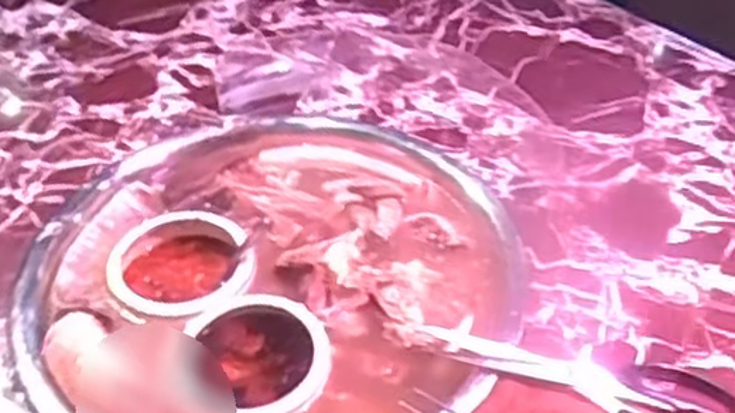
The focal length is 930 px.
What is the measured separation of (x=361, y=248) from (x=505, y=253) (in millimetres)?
133

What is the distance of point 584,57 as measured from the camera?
1105mm

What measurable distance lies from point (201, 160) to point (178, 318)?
18.9 cm

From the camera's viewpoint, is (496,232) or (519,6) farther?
(519,6)

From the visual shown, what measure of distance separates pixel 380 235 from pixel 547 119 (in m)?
0.243

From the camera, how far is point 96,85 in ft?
3.442

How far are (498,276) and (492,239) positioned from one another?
0.042m

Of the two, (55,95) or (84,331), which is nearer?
(84,331)

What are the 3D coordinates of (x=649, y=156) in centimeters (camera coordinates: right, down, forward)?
(29.3, -5.2, 95.9)

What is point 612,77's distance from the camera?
107.7 centimetres

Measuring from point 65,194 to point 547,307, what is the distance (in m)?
0.477

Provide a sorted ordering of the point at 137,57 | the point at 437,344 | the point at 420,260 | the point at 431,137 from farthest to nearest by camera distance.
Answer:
the point at 137,57 > the point at 431,137 > the point at 420,260 > the point at 437,344

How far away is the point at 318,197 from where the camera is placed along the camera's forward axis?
0.905 metres

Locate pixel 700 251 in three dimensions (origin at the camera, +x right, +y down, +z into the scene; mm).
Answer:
(310, 41, 856)

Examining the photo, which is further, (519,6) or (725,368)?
(519,6)

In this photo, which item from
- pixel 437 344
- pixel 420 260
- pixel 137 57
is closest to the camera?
pixel 437 344

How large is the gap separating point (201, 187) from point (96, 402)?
0.854 feet

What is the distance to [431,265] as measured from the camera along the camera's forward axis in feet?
2.792

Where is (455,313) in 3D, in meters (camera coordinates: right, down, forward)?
(0.078, 0.094, 0.813)

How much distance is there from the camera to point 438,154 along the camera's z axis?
0.951m

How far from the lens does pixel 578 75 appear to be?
1.076m

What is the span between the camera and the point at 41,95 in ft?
3.416

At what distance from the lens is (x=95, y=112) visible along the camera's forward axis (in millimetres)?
1018
